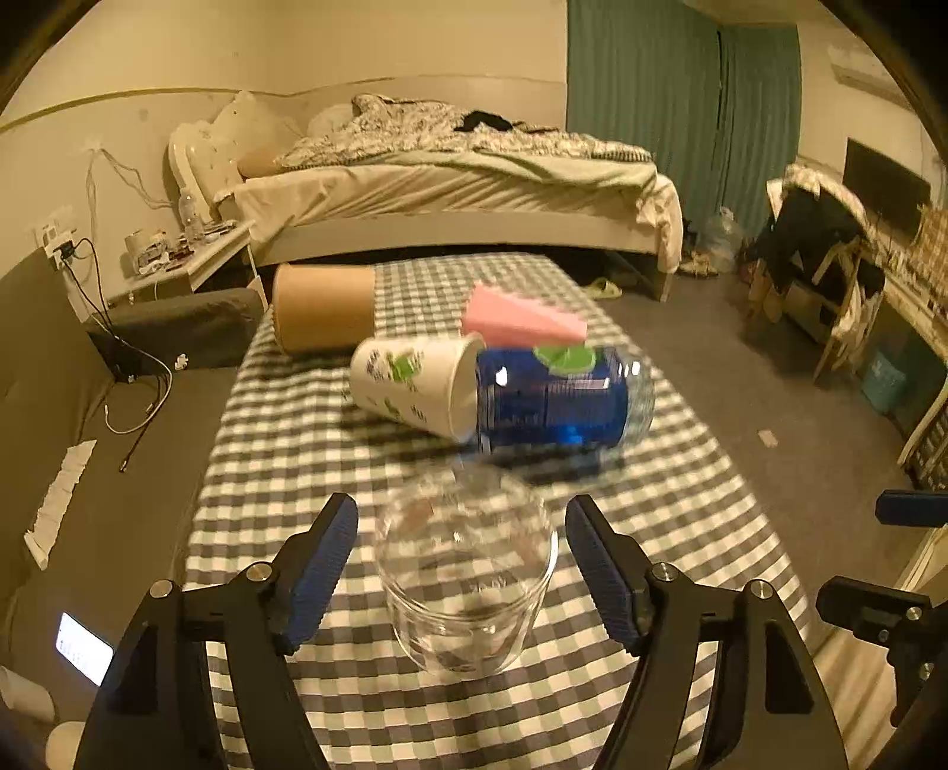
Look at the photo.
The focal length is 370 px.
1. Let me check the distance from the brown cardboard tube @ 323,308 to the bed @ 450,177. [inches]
45.1 inches.
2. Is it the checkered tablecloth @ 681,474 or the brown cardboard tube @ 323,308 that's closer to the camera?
The checkered tablecloth.
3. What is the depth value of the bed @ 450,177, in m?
1.143 metres.
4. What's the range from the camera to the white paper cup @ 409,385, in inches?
8.6 inches.
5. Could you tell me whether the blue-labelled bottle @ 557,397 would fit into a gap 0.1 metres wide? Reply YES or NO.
YES.
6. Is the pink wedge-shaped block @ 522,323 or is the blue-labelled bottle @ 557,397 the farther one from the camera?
The pink wedge-shaped block.
